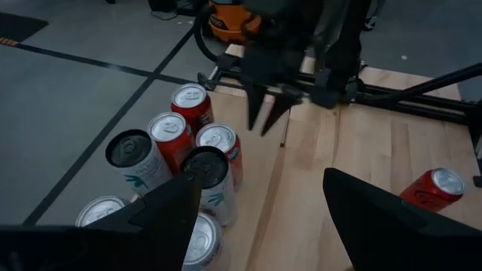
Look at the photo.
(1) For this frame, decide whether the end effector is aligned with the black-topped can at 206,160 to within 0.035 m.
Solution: nope
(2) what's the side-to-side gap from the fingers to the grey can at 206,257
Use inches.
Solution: left by 1.8 in
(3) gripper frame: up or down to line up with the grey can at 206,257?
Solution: down
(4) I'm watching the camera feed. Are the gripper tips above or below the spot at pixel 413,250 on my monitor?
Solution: above
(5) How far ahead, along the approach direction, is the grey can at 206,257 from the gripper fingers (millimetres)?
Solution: 91 mm
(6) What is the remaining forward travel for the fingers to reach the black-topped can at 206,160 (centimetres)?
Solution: 15.1 cm
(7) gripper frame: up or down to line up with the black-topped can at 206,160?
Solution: down
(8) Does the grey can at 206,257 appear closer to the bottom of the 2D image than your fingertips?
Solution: yep
